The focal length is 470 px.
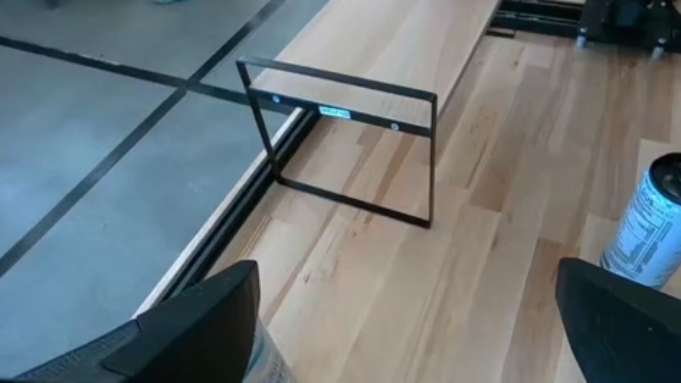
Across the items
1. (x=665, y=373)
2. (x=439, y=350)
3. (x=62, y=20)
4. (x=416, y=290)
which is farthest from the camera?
(x=62, y=20)

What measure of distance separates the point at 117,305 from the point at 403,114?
1.377 metres

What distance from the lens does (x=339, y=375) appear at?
1.382 feet

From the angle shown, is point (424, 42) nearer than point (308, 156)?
Yes

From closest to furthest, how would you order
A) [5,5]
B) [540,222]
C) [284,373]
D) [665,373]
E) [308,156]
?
[665,373]
[284,373]
[540,222]
[308,156]
[5,5]

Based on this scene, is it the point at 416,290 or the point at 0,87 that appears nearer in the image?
the point at 416,290

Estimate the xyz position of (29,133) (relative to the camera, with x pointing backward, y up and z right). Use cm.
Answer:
(-214.3, 25.8, -137.6)

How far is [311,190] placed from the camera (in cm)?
56.9

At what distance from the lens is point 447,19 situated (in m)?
0.519

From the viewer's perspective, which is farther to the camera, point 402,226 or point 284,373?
point 402,226

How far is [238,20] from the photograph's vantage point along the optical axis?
8.513ft

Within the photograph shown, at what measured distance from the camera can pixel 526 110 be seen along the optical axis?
2.032ft

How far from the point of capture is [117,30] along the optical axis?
8.720 ft

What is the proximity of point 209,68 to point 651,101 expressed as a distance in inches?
81.42

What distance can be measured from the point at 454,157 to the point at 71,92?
2.288 metres

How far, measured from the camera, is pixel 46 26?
9.119 ft

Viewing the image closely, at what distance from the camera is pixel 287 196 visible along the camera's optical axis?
571mm

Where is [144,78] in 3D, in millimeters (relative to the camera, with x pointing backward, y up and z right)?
(-2320, 547, -943)

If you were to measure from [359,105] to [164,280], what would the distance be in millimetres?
268

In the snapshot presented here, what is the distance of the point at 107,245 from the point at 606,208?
1.612 meters

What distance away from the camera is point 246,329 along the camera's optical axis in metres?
0.098

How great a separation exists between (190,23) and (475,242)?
8.308 feet

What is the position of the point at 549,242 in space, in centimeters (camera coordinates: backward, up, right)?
(-48.2, -5.4, 22.3)
